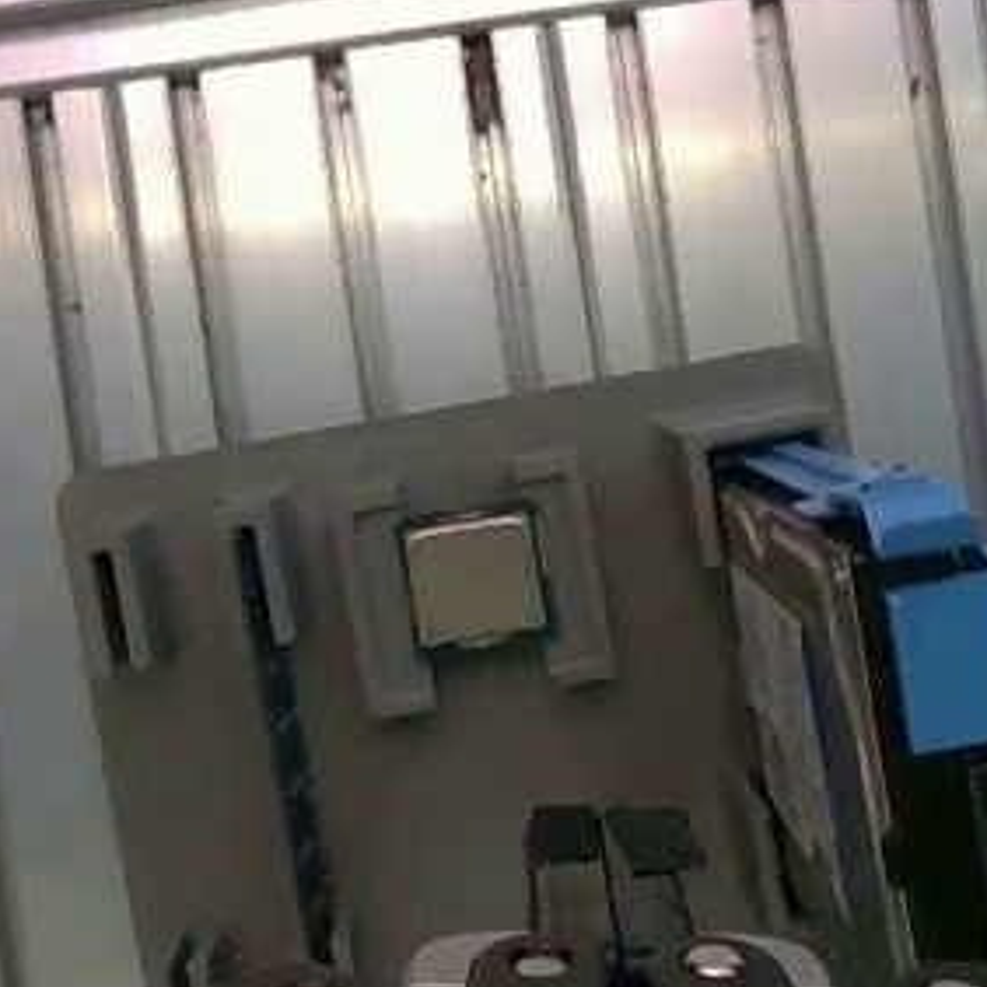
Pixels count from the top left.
**Question:** Tell me the distance between the small square processor chip at pixel x=470, y=582 and the holder plate at pixel x=204, y=736.
(a) 18.8 cm (b) 8.3 cm (c) 28.4 cm (d) 12.5 cm
**Answer:** b

**Question:** Please work out how wide the small square processor chip at pixel x=470, y=582 is.
(a) 3.2 cm (b) 1.1 cm (c) 1.9 cm
**Answer:** a

**Question:** I'd like the distance from the camera to the holder plate at pixel x=204, y=736.
(a) 36.4 cm (b) 74.0 cm
**Answer:** a

**Question:** Where along the depth axis is the small square processor chip at pixel x=470, y=582, counting from the camera?
(a) 16.1 cm (b) 77.6 cm (c) 7.3 cm (d) 35.3 cm
**Answer:** d

